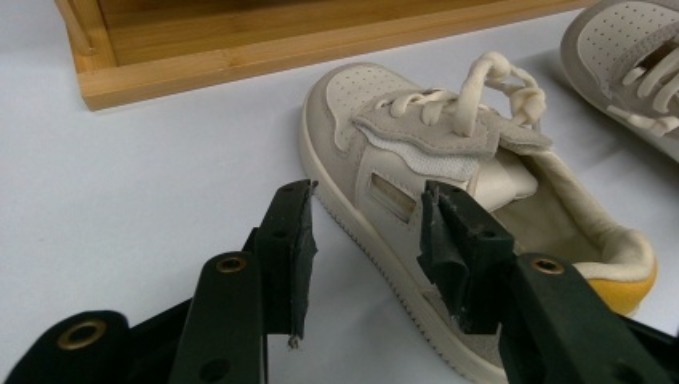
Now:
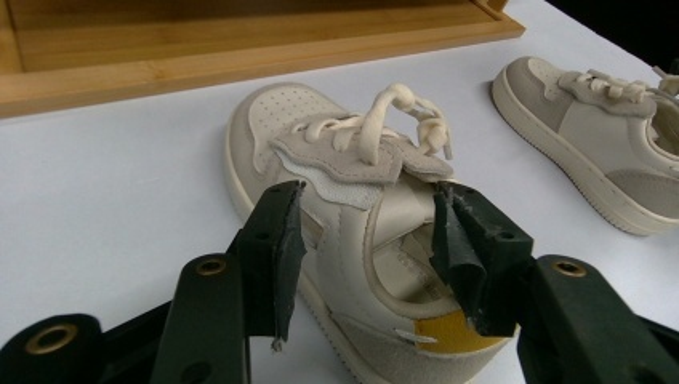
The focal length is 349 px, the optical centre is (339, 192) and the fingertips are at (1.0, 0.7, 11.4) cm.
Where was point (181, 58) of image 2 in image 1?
[253, 45]
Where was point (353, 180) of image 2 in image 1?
[447, 152]
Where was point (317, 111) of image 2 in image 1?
[394, 88]
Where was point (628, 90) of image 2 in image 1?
out of view
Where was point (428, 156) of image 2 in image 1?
[523, 127]
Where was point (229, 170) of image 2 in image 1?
[308, 150]
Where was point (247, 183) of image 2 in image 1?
[328, 161]
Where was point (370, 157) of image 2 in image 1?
[466, 128]
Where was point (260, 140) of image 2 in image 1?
[340, 118]
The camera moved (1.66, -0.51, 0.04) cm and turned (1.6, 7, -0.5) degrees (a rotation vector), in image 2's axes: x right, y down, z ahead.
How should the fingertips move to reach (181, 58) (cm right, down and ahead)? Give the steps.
In image 1: (253, 45)
Lens distortion: small
Without the rotation = (253, 45) rotated by (-1.6, -7, 0.5) degrees = (209, 50)
Shift in x = 209 - 181 = 28 px
Pixels from centre = 209 - 339 = -130 px
Depth = (focal length * move right - pixels from centre * move ahead) / shift = (349 * 1.66 - (-130) * 0.04) / 28 = (579.34 - (-5.2)) / 28 = 584.54 / 28 = 20.9 cm
Right of the camera = (x - centre x) * depth / focal length = (181 - 339) * 20.9 / 349 = -9.5 cm
Down from the camera = (y - centre y) * depth / focal length = (58 - 192) * 20.9 / 349 = -8.0 cm
Offset = (right, down, depth) - fingertips = (-9.5, -8.0, 20.9) - (1.0, 0.7, 11.4) = (-10.5, -8.7, 9.5) cm
Between the fingers? no
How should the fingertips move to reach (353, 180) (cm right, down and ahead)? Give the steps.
In image 1: (447, 152)
Lens distortion: small
Without the rotation = (447, 152) rotated by (-1.6, -7, 0.5) degrees = (402, 164)
Shift in x = 402 - 353 = 49 px
Pixels from centre = 402 - 339 = 63 px
Depth = (focal length * move right - pixels from centre * move ahead) / shift = (349 * 1.66 - 63 * 0.04) / 49 = (579.34 - 2.52) / 49 = 576.82 / 49 = 11.8 cm
Right of the camera = (x - centre x) * depth / focal length = (353 - 339) * 11.8 / 349 = 0.5 cm
Down from the camera = (y - centre y) * depth / focal length = (180 - 192) * 11.8 / 349 = -0.4 cm
Offset = (right, down, depth) - fingertips = (0.5, -0.4, 11.8) - (1.0, 0.7, 11.4) = (-0.5, -1.1, 0.4) cm
Between the fingers? maybe
